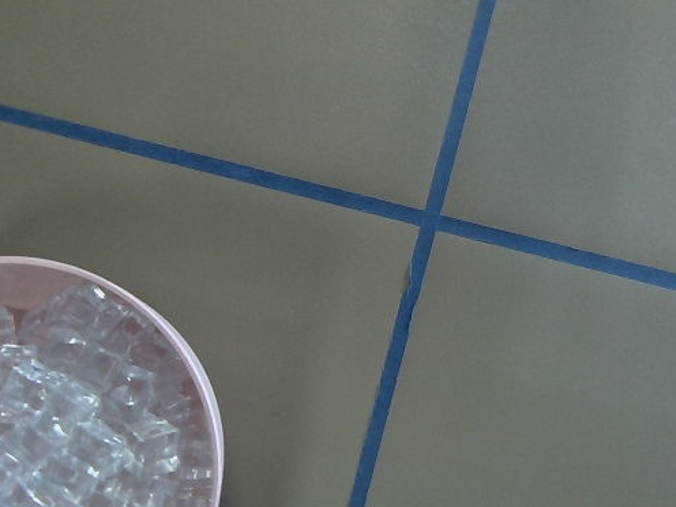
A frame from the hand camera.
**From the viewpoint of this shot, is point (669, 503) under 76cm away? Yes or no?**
Yes

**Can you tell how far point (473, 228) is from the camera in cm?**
That's 39cm.

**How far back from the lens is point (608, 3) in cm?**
Looks like 39cm.

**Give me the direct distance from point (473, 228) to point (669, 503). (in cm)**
Somewhere around 21cm.

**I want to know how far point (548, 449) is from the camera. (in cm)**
38cm or so.

